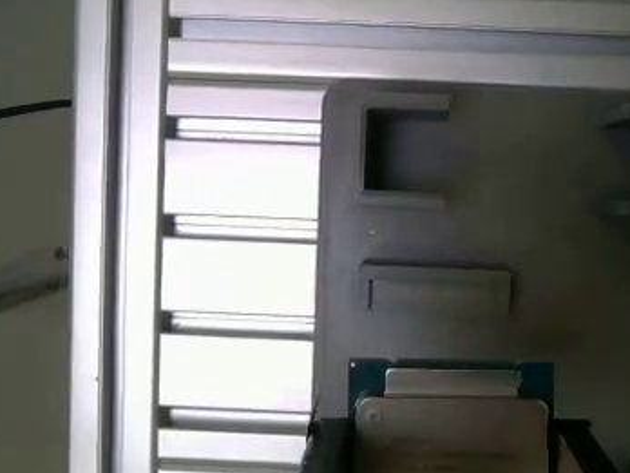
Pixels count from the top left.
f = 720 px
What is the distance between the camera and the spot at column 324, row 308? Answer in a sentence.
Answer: The spot at column 324, row 308 has a depth from the camera of 0.286 m.
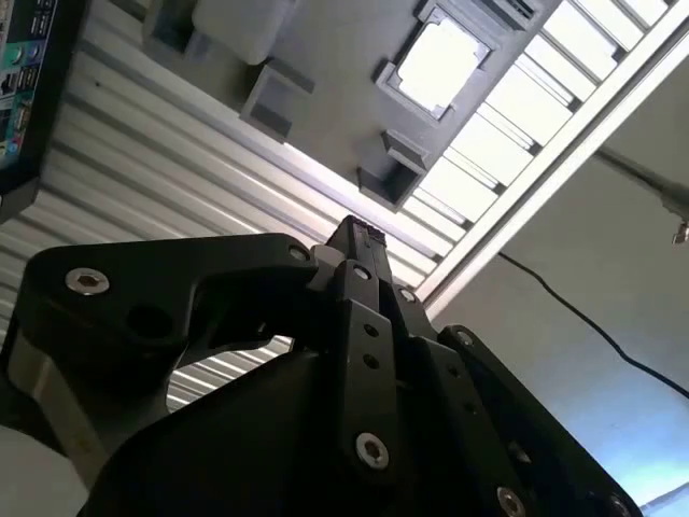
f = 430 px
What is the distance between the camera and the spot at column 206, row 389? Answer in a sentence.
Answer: The spot at column 206, row 389 has a depth from the camera of 0.465 m.
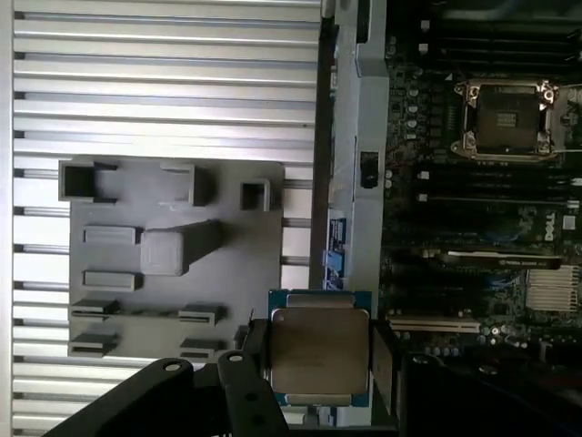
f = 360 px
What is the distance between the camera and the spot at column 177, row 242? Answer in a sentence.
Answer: The spot at column 177, row 242 has a depth from the camera of 0.227 m.
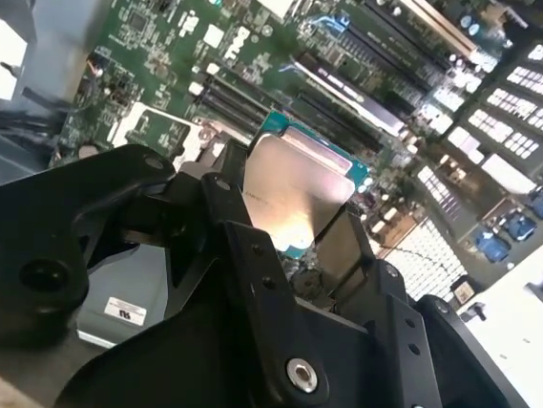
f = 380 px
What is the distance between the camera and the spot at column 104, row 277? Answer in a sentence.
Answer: The spot at column 104, row 277 has a depth from the camera of 0.304 m.
